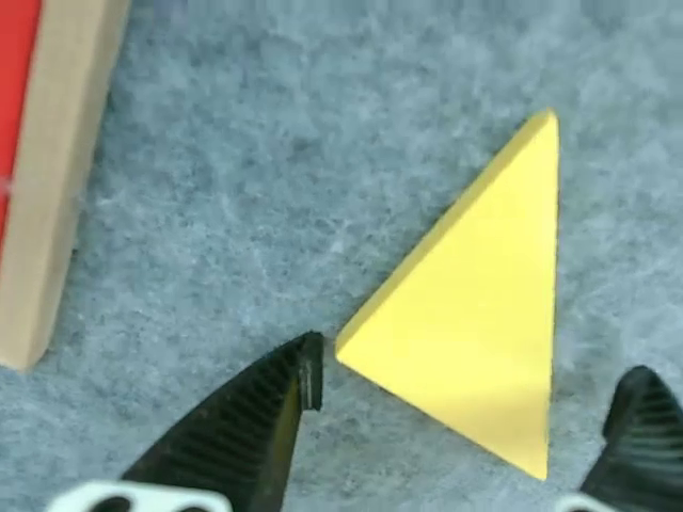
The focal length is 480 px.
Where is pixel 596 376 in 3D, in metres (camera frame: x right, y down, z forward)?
(0.061, 0.030, 0.121)

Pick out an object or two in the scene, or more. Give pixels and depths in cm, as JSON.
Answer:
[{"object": "yellow triangle", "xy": [482, 332], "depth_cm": 11.1}]

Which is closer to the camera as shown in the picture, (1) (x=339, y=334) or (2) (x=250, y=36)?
(2) (x=250, y=36)

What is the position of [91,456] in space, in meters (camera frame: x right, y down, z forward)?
(-0.078, 0.059, 0.143)

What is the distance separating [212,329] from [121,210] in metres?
0.035

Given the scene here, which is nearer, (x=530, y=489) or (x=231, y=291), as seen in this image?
(x=231, y=291)

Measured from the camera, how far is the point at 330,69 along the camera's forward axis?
0.091 m

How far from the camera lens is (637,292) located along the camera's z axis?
4.32 inches

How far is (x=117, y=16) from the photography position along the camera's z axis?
0.274 feet

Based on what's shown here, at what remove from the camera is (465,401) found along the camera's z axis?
121mm

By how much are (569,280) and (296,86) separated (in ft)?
0.238

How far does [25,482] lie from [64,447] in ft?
0.085

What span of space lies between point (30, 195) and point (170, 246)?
2.8cm

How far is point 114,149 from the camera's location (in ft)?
0.327

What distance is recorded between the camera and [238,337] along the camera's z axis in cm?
12.1

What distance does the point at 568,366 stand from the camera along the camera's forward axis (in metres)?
0.120

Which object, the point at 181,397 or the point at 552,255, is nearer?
the point at 552,255

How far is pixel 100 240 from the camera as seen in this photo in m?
0.110
